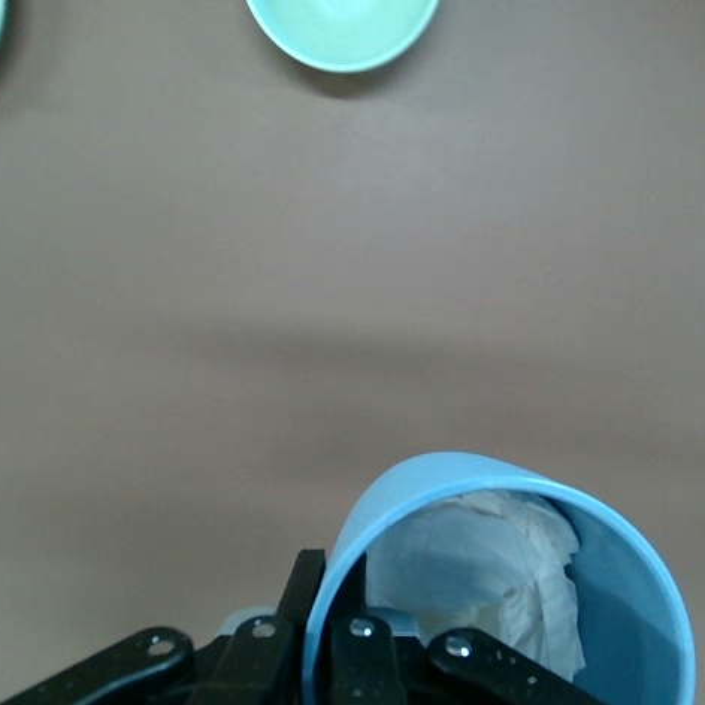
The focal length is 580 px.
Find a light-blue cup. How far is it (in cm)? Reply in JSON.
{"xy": [629, 574], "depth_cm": 13.8}
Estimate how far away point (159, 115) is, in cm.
44.5
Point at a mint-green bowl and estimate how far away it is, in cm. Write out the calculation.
Position in the image: (342, 30)
Endpoints: (268, 37), (420, 37)
Size in the image = 420 - 268 = 152 px
Real size ≈ 10.3 cm
Distance = focal length × real size / size in the image = 580 × 10.3 / 152 = 39.3 cm
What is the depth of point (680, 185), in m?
0.464
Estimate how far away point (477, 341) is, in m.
0.493
